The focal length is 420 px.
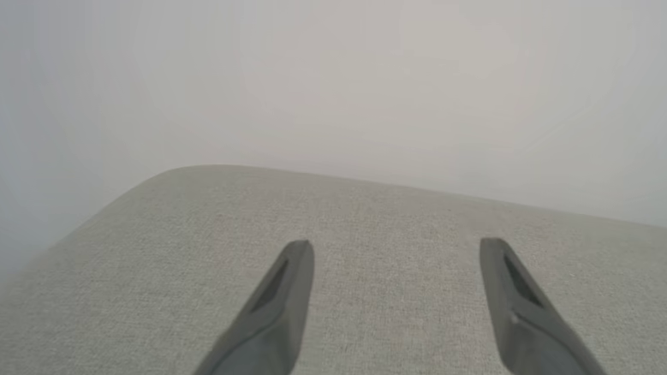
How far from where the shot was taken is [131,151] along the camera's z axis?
77.8 cm

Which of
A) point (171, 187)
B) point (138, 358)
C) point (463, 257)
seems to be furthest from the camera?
point (171, 187)

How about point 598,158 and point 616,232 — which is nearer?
point 616,232

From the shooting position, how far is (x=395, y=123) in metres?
0.666

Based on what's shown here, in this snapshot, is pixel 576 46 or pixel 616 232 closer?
pixel 616 232

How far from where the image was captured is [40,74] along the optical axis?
0.741 m

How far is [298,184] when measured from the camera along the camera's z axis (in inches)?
19.67

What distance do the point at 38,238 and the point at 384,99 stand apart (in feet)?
2.408

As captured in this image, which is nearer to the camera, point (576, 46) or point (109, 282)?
point (109, 282)

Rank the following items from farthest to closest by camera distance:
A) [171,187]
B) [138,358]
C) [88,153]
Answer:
[88,153], [171,187], [138,358]

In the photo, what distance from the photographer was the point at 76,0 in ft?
2.222

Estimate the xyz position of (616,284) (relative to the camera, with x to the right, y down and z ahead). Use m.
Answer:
(0.249, 0.085, 0.327)

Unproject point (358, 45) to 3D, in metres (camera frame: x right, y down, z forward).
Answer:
(0.039, -0.207, 0.627)

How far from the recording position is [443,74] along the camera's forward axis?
0.620m

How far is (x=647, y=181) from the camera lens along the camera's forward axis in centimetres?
62.3

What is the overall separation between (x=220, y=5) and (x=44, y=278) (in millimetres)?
445

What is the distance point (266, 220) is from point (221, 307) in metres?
0.123

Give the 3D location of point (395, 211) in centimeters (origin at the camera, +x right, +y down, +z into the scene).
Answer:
(6.7, 2.5, 44.1)

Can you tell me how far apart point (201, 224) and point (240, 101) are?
1.098ft

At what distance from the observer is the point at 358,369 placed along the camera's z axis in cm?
25.5

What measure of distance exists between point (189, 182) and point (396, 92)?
325 mm

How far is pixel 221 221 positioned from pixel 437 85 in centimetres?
38.7

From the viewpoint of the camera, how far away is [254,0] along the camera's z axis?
628 millimetres
